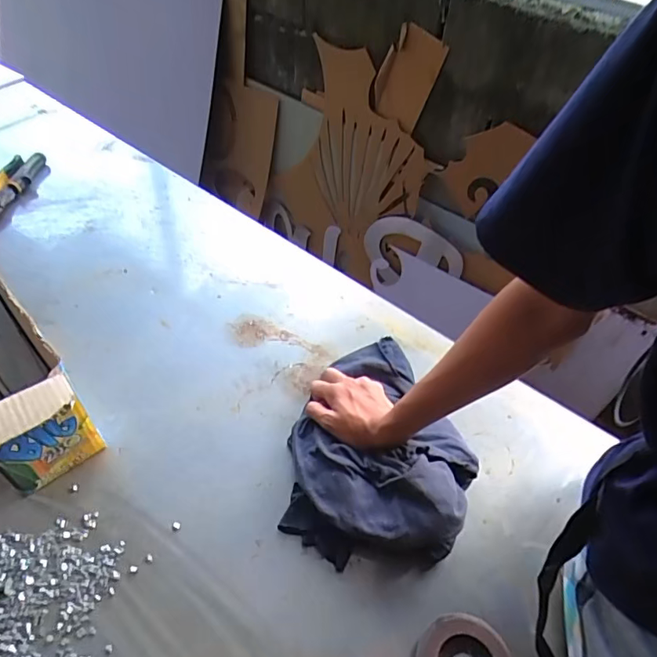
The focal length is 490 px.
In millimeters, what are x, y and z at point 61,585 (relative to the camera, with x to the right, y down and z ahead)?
(-271, 261, 500)

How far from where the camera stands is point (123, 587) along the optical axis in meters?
0.503

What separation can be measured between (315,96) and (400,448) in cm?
126.1

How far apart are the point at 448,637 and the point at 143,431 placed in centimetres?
41.6

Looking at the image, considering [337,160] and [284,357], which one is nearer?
[284,357]

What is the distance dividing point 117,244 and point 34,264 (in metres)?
0.130

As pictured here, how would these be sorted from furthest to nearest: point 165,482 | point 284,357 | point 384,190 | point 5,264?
point 384,190, point 5,264, point 284,357, point 165,482

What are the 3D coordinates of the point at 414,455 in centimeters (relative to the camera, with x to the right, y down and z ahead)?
(9.8, 14.5, 56.3)

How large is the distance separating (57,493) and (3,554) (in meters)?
0.074

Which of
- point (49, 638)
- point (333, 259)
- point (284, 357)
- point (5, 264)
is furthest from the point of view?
point (333, 259)

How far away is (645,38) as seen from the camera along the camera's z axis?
0.755 ft

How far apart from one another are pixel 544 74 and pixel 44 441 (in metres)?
1.139

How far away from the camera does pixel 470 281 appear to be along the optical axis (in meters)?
1.443

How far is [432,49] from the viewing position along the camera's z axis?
3.563 ft

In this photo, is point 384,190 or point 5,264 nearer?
point 5,264

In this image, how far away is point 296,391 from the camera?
667 millimetres

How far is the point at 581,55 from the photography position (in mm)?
990

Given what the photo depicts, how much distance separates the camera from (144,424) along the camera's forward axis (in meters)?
0.629

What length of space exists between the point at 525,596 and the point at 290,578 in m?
0.248

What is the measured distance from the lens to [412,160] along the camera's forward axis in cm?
134.0

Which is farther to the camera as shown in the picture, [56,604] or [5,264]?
[5,264]

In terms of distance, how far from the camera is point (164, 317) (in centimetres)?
73.6

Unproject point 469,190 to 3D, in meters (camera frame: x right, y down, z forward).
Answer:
(0.365, -0.357, 1.280)
